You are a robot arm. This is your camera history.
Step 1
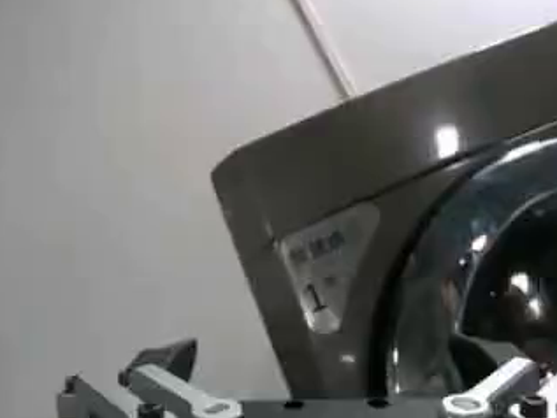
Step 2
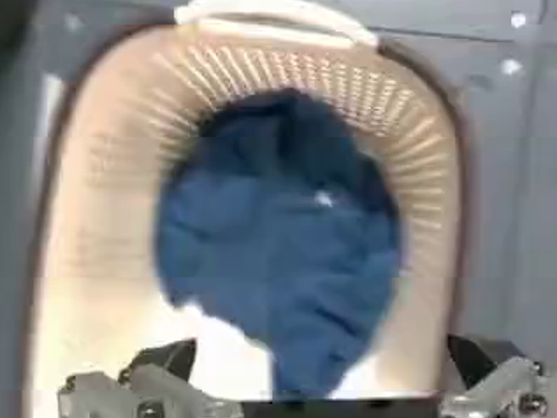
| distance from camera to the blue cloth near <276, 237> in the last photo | 45 centimeters |
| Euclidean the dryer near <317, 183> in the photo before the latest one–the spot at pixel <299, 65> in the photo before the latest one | 109 centimeters |
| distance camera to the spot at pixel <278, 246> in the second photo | 45 centimeters |
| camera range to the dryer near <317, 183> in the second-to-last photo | 69 centimeters |
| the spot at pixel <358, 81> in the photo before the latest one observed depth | 165 centimeters |
